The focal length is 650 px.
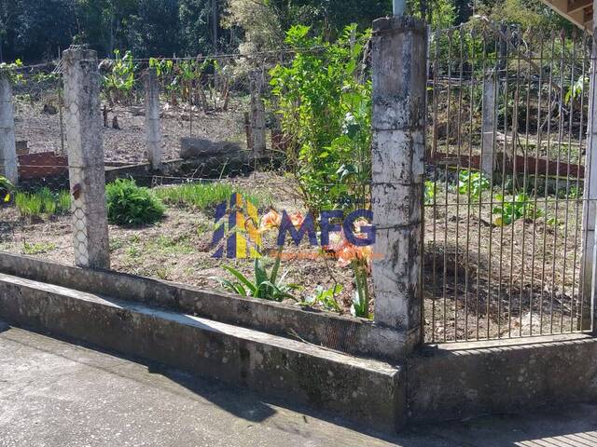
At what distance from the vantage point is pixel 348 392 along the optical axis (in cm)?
397

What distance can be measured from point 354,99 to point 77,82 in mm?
2285

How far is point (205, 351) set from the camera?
4.64 metres

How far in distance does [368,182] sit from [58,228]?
4.73 metres

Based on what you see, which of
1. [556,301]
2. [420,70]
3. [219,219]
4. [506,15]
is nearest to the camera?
[420,70]

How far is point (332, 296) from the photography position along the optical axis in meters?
4.95

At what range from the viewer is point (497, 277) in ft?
18.7

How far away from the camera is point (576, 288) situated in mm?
5680

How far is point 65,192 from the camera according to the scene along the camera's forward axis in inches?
377

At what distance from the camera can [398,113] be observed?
12.5 ft

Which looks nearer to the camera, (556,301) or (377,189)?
(377,189)

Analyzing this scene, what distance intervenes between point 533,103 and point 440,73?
1333 centimetres

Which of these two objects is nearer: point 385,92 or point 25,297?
point 385,92

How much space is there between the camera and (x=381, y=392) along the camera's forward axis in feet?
12.5

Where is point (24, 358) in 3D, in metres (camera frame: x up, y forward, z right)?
(-1.05, 5.04, -2.11)

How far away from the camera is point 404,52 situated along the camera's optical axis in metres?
3.76

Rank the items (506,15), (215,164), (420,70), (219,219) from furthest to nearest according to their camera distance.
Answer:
1. (506,15)
2. (215,164)
3. (219,219)
4. (420,70)

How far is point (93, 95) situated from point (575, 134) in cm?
1003

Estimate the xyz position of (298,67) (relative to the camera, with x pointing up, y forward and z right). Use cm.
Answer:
(135, 566, 0)

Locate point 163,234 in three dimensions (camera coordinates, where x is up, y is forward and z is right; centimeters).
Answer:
(-12, 761, -157)

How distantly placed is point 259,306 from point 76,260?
199cm

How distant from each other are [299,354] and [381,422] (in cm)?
66

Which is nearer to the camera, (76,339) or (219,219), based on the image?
(76,339)
